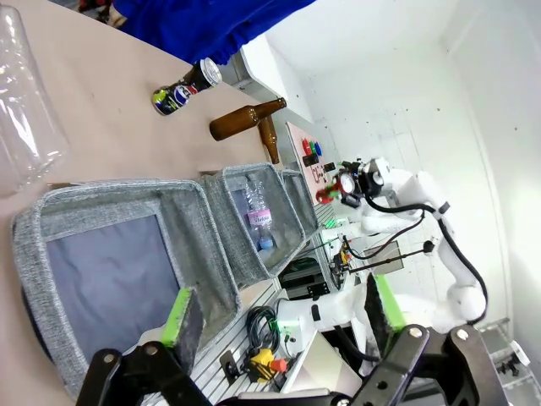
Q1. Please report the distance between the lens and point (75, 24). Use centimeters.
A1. Estimated at 35.8 cm.

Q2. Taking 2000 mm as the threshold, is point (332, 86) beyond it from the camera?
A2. yes

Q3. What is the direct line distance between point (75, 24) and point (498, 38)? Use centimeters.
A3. approx 276.6 cm

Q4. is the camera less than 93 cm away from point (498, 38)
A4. no

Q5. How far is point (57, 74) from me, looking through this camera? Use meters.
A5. Roughly 0.321 m.

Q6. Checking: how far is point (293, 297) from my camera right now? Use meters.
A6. Somewhere near 2.155 m.

